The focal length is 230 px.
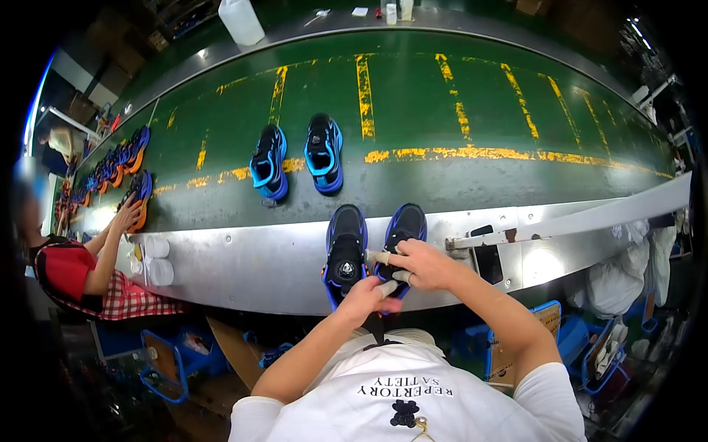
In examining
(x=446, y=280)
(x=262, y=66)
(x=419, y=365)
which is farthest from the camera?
(x=262, y=66)

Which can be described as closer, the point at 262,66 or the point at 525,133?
the point at 525,133

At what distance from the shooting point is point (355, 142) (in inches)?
24.45

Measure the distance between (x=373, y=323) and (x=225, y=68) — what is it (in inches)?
42.56

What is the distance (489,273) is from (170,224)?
1051 mm

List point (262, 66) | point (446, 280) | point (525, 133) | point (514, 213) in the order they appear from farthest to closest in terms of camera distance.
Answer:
point (262, 66)
point (525, 133)
point (514, 213)
point (446, 280)

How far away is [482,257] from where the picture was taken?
0.51 meters

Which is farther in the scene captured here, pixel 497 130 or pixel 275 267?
pixel 497 130

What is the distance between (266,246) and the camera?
567 millimetres

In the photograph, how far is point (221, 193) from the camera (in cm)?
62.4

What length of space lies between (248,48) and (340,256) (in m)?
0.98

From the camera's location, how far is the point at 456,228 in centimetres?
54.7

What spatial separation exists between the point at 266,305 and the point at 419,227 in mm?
443

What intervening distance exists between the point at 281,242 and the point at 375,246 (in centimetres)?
24.4

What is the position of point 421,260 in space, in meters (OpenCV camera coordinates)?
(0.102, 0.079, 0.371)

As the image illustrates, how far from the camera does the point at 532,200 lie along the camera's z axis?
55.8 cm

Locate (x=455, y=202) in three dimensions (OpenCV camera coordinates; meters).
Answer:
(0.252, -0.030, 0.572)

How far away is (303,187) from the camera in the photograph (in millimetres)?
609

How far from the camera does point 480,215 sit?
0.55 metres

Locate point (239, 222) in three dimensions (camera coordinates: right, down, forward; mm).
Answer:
(-360, 24, 605)

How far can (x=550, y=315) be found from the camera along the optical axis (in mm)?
588

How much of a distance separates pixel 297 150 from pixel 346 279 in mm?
413

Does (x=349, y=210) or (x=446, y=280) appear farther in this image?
(x=349, y=210)
